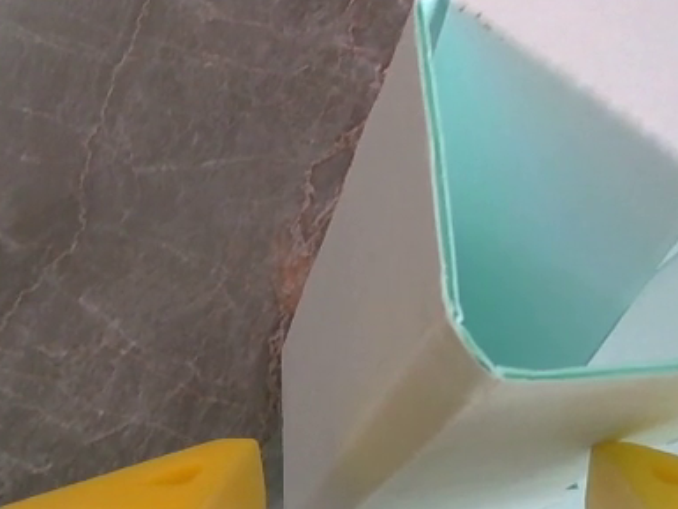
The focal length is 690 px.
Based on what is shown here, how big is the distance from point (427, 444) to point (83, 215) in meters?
0.11

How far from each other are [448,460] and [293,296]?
3.57 inches

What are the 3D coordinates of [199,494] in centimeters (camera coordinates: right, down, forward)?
(-1.5, 2.5, 7.7)

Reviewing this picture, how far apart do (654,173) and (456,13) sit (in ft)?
0.09

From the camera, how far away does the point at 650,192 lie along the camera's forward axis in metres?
0.06

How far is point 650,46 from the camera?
0.07m

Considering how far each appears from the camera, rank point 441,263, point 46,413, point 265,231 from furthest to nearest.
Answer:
point 265,231 > point 46,413 > point 441,263

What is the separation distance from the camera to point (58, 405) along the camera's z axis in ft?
0.48

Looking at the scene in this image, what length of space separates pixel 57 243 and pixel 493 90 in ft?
0.37

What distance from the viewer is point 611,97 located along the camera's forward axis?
65 millimetres

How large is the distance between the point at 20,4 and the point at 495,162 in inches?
5.50

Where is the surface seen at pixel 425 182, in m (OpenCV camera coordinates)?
(0.009, -0.007, 0.069)

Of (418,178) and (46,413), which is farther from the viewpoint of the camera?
(46,413)

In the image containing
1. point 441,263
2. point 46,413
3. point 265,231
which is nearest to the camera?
point 441,263

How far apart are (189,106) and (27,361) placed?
6.9 cm

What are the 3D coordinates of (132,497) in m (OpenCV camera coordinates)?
(-0.021, 0.026, 0.077)

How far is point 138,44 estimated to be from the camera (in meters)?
0.17

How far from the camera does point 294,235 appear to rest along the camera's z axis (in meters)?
0.17

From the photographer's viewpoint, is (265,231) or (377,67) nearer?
(265,231)

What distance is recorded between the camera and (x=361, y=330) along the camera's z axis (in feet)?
0.29

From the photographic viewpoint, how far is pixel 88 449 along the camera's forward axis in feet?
0.48

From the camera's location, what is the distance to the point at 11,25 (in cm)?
16.6

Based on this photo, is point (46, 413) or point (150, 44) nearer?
point (46, 413)
